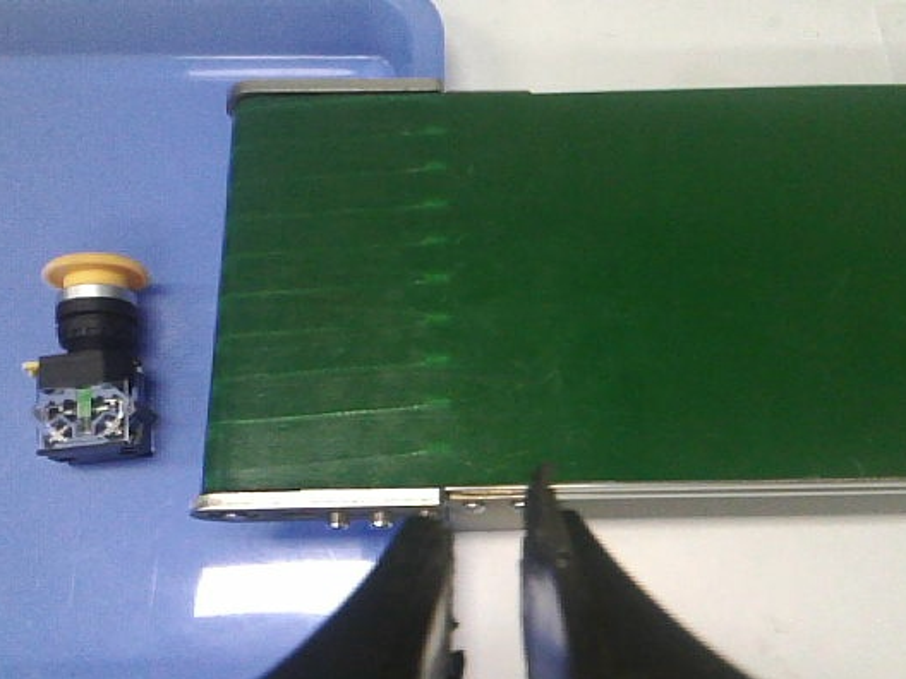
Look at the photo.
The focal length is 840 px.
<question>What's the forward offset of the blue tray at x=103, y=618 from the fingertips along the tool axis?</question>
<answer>167 mm</answer>
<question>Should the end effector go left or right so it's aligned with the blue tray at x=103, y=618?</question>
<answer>Left</answer>
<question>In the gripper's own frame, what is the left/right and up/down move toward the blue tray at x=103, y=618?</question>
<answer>139 mm left and 121 mm down</answer>
